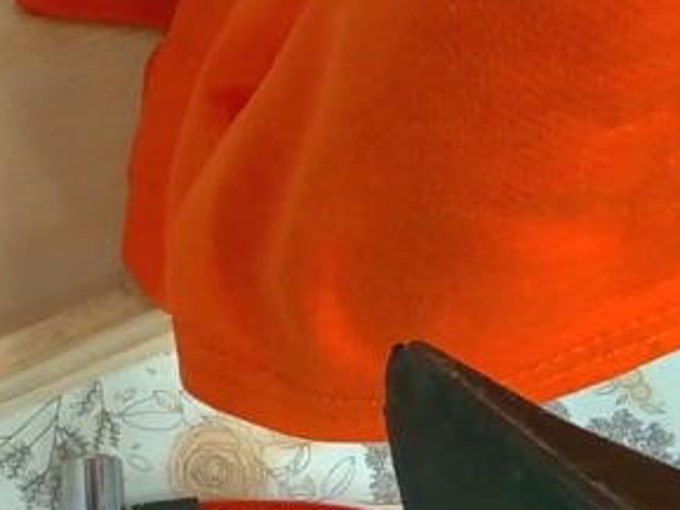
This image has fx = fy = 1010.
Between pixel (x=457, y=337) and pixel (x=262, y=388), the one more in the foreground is pixel (x=457, y=337).
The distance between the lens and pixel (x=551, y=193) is 14.8 cm.
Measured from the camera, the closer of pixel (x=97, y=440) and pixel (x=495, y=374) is pixel (x=495, y=374).
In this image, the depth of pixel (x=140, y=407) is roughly 41.1 cm.
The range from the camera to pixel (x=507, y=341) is 17.3 cm.
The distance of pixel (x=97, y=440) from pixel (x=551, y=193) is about 29.6 cm.
